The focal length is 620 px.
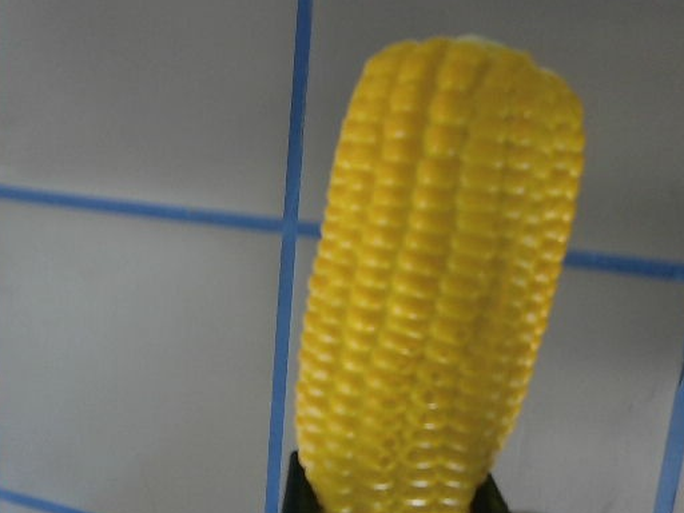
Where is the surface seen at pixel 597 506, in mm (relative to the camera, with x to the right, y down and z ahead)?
(149, 146, 360)

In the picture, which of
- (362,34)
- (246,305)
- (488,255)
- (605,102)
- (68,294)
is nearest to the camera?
(488,255)

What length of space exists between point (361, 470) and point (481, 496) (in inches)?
1.08

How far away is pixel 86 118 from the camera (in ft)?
1.380

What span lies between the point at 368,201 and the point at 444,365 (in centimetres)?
3.6

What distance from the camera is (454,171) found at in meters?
0.118

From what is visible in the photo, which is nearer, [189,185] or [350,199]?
[350,199]

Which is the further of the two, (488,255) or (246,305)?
(246,305)

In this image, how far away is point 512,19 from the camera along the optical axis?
33.9 centimetres

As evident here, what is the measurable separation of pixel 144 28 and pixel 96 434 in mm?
289

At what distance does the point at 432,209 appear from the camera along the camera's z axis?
0.118 meters

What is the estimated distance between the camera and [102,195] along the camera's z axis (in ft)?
1.396

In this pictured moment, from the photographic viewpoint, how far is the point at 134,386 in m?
0.439

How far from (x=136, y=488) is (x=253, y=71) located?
308 mm

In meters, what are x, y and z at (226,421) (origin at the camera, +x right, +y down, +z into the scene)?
(-0.079, 0.113, 0.422)

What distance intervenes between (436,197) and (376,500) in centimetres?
6.2

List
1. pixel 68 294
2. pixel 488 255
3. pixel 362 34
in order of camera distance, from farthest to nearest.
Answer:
1. pixel 68 294
2. pixel 362 34
3. pixel 488 255

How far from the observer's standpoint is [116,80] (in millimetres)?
411

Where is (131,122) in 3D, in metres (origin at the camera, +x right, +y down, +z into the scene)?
(-0.140, -0.089, 0.411)

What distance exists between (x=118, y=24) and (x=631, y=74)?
0.314 m

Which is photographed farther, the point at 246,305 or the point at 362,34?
the point at 246,305

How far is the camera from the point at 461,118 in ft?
0.389

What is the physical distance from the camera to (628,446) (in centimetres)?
35.1
